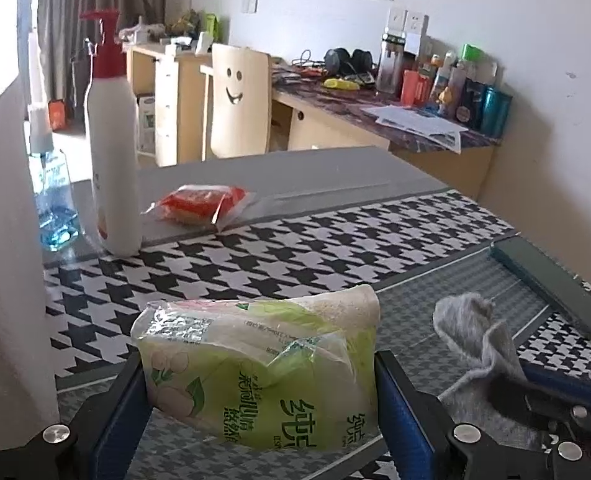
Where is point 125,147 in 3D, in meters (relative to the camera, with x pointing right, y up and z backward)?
(-0.118, 0.066, -0.244)

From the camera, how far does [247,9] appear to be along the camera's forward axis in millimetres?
1887

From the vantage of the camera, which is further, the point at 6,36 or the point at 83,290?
the point at 6,36

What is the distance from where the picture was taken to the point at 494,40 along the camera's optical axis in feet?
3.06

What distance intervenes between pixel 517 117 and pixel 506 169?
0.543ft

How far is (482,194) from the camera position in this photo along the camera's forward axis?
3.667 ft

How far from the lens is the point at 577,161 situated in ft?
2.74

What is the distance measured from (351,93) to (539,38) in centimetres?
60.9

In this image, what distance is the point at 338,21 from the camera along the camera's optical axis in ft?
4.61

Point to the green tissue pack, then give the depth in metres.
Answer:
(258,372), 0.093 metres

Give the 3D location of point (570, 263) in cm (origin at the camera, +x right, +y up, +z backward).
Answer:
(80.9, -5.7, -90.5)

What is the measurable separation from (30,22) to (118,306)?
11.762 ft

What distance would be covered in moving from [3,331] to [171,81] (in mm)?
1714

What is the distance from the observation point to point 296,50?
166.2cm

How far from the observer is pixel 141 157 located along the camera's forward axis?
2.22m

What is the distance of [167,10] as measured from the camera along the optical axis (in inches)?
110.17

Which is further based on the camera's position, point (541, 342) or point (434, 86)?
point (434, 86)

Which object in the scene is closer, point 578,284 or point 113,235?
point 113,235
